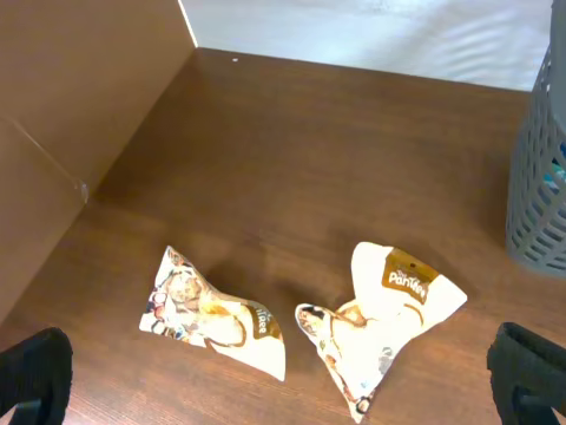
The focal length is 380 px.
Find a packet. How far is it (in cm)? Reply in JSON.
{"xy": [408, 299], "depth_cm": 46.9}
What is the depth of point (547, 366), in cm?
7.8
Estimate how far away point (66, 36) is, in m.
0.566
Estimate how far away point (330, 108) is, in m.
0.710
